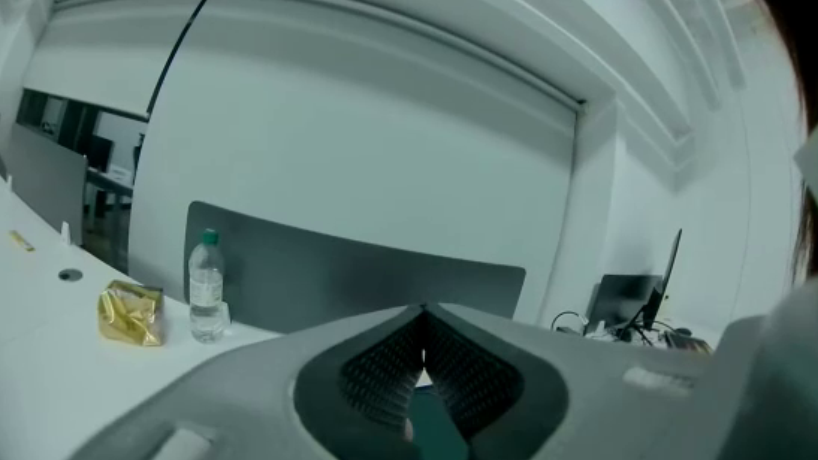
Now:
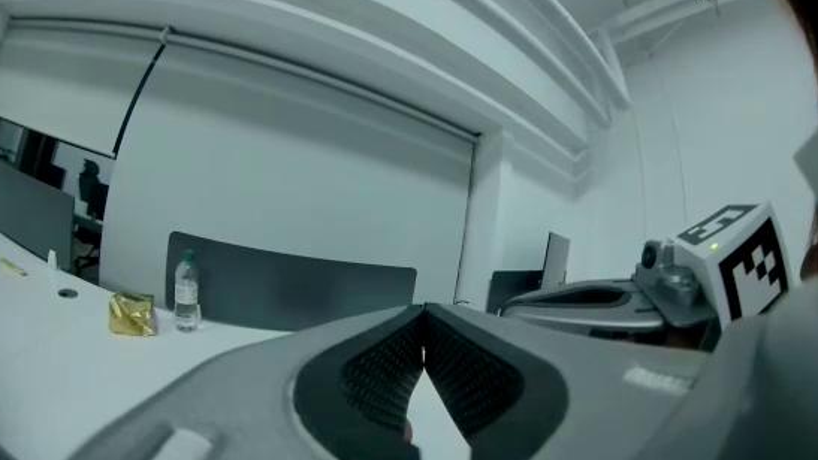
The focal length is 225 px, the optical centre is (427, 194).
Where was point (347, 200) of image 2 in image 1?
[428, 171]
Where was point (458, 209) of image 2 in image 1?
[557, 194]
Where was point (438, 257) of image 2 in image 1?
[533, 252]
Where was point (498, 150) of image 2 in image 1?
[611, 122]
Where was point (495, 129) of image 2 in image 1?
[606, 95]
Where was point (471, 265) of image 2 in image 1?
[569, 264]
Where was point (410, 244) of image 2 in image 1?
[501, 232]
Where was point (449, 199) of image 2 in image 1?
[547, 180]
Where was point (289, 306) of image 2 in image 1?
[349, 314]
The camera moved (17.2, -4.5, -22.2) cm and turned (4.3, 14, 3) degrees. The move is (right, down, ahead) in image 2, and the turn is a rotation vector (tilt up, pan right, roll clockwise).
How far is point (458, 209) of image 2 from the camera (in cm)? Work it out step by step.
Same point in image 1: (557, 194)
Lens distortion: too large to triangulate
Depth ≈ 129.1 cm
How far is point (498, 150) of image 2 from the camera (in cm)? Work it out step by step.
Same point in image 1: (611, 122)
Lens distortion: too large to triangulate
Depth ≈ 125.6 cm
